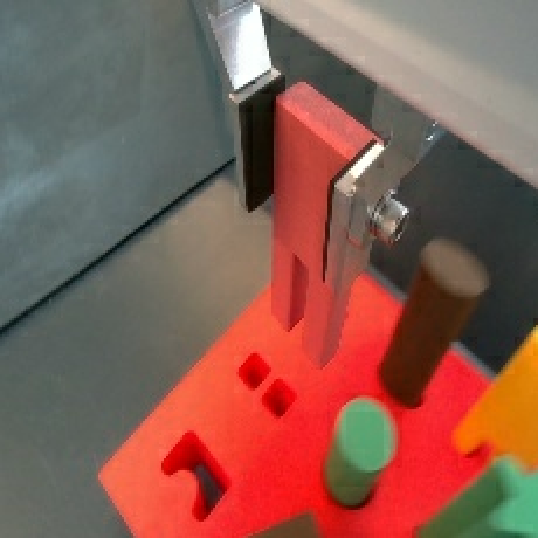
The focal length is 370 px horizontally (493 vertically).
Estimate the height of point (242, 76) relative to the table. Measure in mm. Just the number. 229
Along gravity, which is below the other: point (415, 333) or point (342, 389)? point (342, 389)
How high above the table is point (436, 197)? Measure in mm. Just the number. 79
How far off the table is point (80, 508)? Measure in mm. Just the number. 0
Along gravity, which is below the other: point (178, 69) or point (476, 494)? point (178, 69)
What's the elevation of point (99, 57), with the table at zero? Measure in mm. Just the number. 97
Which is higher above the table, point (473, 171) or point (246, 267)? point (473, 171)
